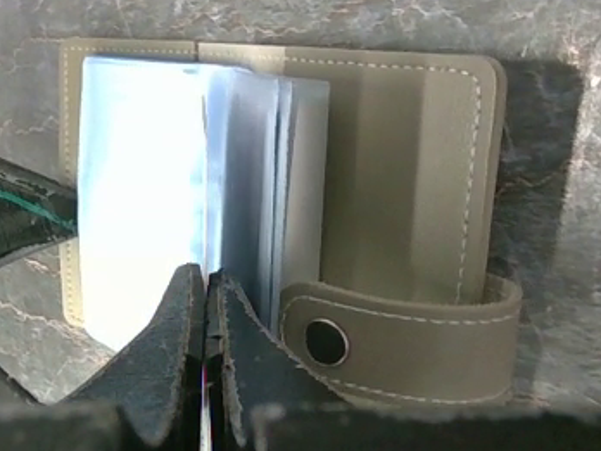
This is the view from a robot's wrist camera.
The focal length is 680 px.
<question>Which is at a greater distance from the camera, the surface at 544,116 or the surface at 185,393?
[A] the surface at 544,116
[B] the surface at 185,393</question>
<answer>A</answer>
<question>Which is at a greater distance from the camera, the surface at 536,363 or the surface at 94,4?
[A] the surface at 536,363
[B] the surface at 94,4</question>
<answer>B</answer>
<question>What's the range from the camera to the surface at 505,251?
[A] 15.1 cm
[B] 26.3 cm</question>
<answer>A</answer>
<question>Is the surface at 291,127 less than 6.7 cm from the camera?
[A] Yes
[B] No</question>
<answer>B</answer>
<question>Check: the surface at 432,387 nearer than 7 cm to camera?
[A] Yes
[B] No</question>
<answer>B</answer>
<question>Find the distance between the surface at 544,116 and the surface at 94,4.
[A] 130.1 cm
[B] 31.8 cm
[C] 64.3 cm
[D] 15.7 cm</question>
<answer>D</answer>
